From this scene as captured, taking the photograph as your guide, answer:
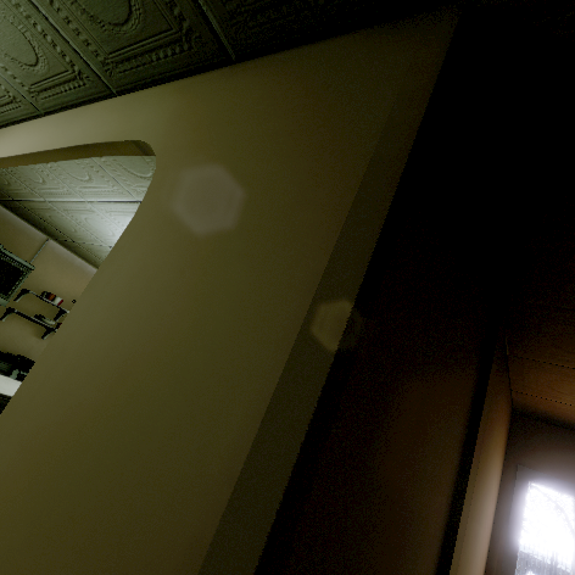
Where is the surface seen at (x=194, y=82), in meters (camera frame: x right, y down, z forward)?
(-0.47, -1.03, 1.90)

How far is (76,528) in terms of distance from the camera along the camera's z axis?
87 cm

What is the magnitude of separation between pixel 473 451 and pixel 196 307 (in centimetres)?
192

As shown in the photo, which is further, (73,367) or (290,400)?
(73,367)

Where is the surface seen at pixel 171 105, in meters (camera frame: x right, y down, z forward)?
(-0.58, -0.90, 1.88)

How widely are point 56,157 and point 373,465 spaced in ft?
8.59

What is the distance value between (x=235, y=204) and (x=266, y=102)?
20.1 inches

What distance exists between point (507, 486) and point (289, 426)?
4935mm

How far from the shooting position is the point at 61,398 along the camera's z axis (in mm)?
1117

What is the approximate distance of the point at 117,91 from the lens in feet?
7.57

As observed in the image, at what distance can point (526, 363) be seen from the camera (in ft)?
11.3

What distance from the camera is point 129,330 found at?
1.13 meters

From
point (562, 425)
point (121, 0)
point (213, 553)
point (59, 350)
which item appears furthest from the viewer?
point (562, 425)

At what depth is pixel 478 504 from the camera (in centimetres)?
307

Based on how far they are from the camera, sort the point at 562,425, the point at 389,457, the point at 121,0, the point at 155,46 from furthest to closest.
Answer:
the point at 562,425, the point at 155,46, the point at 121,0, the point at 389,457

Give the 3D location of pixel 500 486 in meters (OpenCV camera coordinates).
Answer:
(2.40, 2.24, 4.55)

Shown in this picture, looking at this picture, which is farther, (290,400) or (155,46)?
(155,46)

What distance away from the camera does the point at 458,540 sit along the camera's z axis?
2.12 metres

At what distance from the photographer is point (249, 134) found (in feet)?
4.57

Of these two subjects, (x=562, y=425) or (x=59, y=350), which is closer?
(x=59, y=350)

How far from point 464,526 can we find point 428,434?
1.16 metres

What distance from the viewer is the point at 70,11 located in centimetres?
188

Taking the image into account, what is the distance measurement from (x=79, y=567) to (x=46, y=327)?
7141 millimetres
